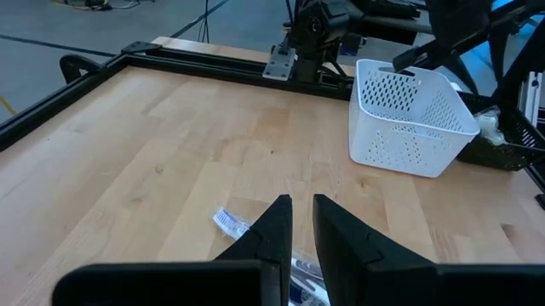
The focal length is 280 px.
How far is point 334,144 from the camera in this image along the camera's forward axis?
420 millimetres

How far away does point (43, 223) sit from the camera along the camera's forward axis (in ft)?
0.910

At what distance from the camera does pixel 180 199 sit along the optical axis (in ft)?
1.037

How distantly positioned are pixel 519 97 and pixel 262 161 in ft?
1.452

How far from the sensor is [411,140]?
34.3 centimetres

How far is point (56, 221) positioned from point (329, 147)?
0.345m

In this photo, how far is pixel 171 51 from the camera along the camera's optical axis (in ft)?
1.920

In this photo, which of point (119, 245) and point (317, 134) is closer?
point (119, 245)

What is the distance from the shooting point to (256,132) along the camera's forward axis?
42.7 centimetres

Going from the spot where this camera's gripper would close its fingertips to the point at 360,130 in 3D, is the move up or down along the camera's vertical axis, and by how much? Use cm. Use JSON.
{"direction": "up", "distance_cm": 5.2}

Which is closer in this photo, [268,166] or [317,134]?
[268,166]

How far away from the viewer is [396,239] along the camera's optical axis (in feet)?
0.993

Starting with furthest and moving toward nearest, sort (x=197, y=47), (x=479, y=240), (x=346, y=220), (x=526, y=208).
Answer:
(x=197, y=47), (x=526, y=208), (x=479, y=240), (x=346, y=220)

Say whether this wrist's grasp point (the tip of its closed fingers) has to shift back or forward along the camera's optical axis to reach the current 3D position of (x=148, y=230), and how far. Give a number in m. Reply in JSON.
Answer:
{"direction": "forward", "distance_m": 0.173}

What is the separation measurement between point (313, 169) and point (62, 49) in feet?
10.302

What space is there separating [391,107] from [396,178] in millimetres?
180

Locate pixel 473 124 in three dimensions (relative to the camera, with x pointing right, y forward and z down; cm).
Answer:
(24.6, 33.9, -3.9)

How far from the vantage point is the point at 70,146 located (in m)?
0.364

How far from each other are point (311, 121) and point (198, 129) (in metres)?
0.184

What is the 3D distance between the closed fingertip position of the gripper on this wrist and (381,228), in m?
0.239

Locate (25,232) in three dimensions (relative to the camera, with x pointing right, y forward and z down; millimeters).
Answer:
(-245, 268, 75)

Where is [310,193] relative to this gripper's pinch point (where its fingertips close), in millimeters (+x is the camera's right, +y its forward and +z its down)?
(34, 233, 28)

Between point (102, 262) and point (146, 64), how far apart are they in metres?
0.422

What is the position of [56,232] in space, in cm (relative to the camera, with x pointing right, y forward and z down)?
(-21.7, 27.1, 7.6)

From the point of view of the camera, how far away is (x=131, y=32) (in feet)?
9.873

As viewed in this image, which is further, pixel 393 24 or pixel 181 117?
pixel 393 24

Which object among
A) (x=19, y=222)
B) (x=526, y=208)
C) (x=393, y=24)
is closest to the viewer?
(x=19, y=222)
